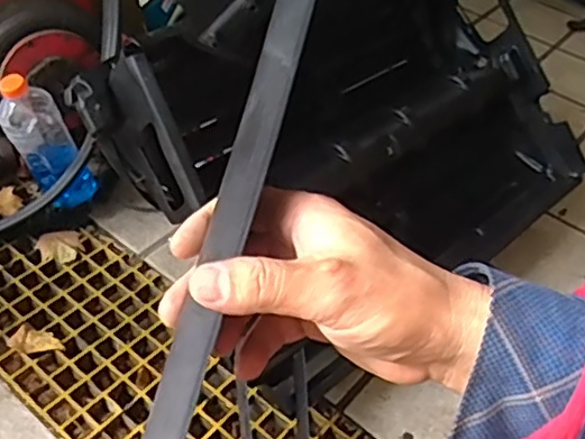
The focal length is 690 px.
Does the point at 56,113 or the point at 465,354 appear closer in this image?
the point at 465,354

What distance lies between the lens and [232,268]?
1.026ft

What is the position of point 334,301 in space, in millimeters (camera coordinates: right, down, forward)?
(18, 36, 309)

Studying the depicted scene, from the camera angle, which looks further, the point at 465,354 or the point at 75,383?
the point at 75,383

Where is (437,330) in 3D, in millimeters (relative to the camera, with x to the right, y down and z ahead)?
(66, 51, 321)

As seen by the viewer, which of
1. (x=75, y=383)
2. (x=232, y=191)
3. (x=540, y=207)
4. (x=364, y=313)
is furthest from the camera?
(x=540, y=207)

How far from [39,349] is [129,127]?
1.248 feet

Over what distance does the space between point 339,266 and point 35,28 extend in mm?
1031

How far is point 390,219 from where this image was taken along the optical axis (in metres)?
1.19

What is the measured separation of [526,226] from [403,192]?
27.9 cm

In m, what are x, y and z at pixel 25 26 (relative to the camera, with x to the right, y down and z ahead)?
(-0.455, -0.329, 1.156)

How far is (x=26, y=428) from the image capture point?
953 mm

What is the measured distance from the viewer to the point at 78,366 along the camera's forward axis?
1.04m

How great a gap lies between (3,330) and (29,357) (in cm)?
7.0

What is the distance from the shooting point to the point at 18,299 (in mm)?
1120

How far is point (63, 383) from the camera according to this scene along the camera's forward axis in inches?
40.10

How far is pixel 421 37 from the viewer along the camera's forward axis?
1.36 metres

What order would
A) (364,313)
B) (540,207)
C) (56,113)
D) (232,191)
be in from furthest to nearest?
(540,207) > (56,113) > (232,191) > (364,313)

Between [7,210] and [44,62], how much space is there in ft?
0.93

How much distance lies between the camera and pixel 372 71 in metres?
1.32

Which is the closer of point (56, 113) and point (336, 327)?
point (336, 327)

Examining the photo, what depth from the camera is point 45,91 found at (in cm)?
114.9

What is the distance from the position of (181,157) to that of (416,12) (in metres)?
0.71
